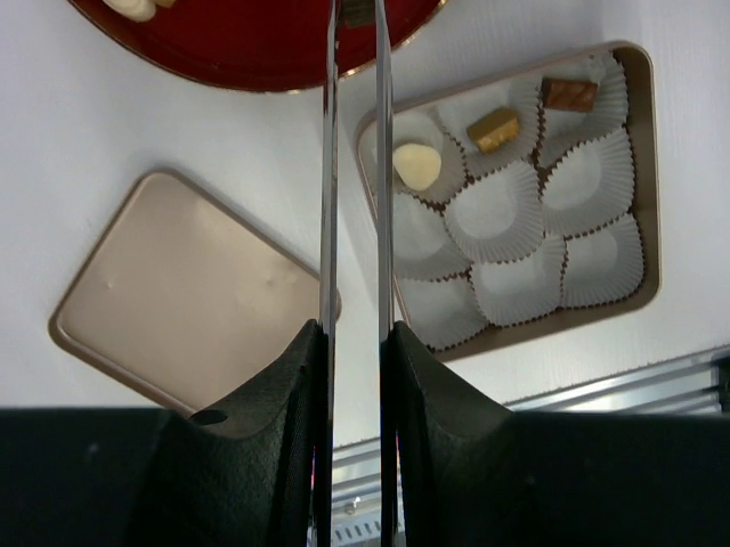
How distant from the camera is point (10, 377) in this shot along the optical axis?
39.6cm

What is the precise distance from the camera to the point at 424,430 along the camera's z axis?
72 millimetres

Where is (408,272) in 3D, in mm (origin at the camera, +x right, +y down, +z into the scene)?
(32, -2, 337)

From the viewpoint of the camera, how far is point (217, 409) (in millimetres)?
78

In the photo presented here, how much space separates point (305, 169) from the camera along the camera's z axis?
333 millimetres

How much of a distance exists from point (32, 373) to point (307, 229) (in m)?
0.283

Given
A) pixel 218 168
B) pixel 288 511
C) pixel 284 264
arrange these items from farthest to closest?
1. pixel 284 264
2. pixel 218 168
3. pixel 288 511

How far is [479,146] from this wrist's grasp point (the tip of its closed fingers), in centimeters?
21.2

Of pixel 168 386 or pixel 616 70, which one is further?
pixel 168 386

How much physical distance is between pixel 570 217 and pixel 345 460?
0.306 metres

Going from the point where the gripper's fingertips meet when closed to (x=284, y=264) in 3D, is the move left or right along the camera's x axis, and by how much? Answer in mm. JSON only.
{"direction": "left", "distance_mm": 62}

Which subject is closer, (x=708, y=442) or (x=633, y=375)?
(x=708, y=442)

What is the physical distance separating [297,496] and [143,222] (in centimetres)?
31.5

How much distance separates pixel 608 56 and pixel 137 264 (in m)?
0.370

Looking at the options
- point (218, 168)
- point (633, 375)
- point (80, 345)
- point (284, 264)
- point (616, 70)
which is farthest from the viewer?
point (633, 375)

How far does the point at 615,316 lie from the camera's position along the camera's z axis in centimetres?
32.5

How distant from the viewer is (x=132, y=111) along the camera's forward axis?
313 mm

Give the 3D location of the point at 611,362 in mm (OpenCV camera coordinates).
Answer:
(226, 80, 408)

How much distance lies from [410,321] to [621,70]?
0.226 meters

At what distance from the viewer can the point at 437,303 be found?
361 mm

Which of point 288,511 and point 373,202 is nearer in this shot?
point 288,511

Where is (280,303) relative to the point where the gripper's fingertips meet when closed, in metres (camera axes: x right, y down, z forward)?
(-0.068, 0.005, 0.224)

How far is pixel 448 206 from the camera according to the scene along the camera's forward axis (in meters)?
0.319

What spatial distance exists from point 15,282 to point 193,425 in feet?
1.372

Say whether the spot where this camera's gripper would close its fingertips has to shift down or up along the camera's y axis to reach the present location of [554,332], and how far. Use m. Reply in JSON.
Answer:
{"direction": "down", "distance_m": 0.024}

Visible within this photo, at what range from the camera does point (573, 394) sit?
42.1cm

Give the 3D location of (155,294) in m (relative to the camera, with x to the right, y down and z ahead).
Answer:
(-0.174, 0.015, 0.368)
